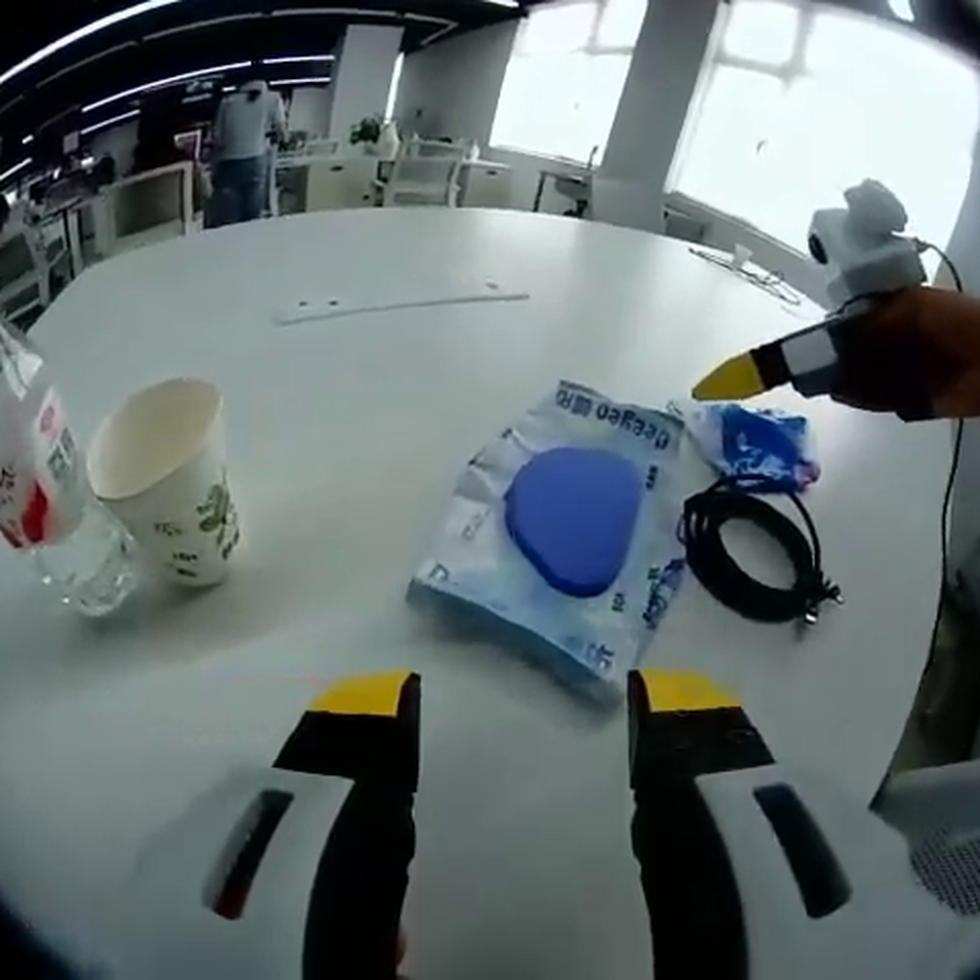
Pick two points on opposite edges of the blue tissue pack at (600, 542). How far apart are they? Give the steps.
True size: about 13.3 cm
Edges: (461, 472), (678, 581)
Size in the image = sqrt((678 - 461)^2 + (581 - 472)^2) = 243 px
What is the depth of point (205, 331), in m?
0.313
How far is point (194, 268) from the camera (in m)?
0.434
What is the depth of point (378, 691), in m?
0.094
